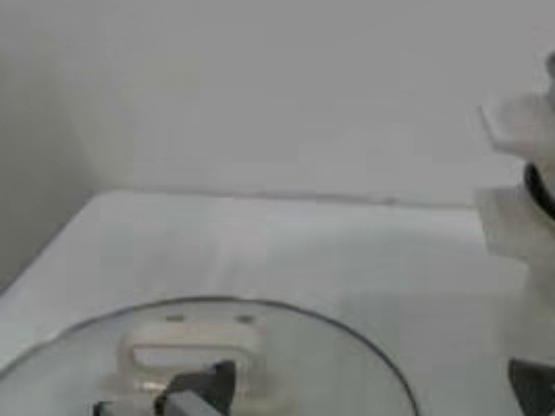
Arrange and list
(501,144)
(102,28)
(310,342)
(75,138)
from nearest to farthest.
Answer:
(501,144), (310,342), (102,28), (75,138)

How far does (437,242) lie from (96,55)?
394 millimetres

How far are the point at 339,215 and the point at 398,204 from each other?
0.236ft

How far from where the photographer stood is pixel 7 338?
20.46 inches

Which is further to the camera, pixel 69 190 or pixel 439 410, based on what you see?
pixel 69 190

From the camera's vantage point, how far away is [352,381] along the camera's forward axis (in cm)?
46.3

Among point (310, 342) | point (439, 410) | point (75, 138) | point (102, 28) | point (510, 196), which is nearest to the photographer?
point (510, 196)

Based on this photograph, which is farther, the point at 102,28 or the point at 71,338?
the point at 102,28

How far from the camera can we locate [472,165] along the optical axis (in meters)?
0.711

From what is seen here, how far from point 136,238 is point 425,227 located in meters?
0.285

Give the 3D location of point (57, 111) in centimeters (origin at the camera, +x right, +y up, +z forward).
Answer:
(-23.3, 10.3, 75.0)

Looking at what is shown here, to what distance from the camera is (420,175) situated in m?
0.723

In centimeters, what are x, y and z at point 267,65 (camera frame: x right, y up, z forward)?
(-0.9, 14.4, 69.8)

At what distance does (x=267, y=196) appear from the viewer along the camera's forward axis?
75.3 cm

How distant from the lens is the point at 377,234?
0.676 metres

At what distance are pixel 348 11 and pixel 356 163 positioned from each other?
0.518 ft

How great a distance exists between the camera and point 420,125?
0.701 m

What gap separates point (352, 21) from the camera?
0.668m

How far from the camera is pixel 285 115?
0.718 meters

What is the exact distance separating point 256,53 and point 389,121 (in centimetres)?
15.3

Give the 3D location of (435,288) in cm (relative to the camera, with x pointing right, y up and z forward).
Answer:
(13.7, -6.9, 58.0)

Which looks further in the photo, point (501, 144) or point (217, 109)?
point (217, 109)

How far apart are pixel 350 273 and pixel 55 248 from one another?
0.896ft
